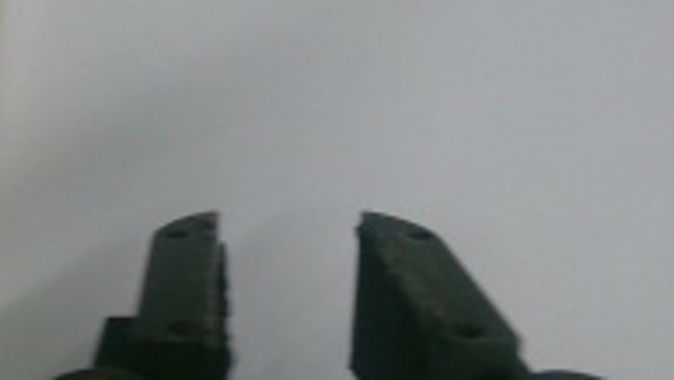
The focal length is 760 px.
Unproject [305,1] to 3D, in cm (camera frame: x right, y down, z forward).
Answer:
(-0.8, -4.5, 18.4)

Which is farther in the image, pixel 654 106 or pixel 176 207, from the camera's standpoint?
pixel 654 106

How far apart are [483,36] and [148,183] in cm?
8.8

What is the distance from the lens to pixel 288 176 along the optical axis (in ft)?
0.532

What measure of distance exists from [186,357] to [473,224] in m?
0.101

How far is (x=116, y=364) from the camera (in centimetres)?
7.5

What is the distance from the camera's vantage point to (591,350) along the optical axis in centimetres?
15.8

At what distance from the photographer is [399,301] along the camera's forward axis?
89mm

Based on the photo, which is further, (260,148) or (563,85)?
(563,85)

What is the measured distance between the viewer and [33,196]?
0.148 metres

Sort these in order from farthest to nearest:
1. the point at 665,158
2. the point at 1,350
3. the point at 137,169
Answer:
the point at 665,158 > the point at 137,169 > the point at 1,350

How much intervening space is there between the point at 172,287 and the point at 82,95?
91 mm

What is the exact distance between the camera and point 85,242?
0.147m

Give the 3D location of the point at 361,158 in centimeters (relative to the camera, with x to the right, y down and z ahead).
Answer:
(0.5, -0.7, 16.8)

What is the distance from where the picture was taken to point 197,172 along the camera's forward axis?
0.519 ft

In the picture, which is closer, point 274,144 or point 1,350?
point 1,350

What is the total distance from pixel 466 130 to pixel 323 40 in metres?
0.039

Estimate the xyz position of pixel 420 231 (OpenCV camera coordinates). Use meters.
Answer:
(0.011, 0.006, 0.102)

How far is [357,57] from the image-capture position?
0.179m

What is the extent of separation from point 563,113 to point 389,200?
0.048 meters

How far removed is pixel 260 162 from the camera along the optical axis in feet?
0.533

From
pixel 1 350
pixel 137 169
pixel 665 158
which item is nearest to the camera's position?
pixel 1 350
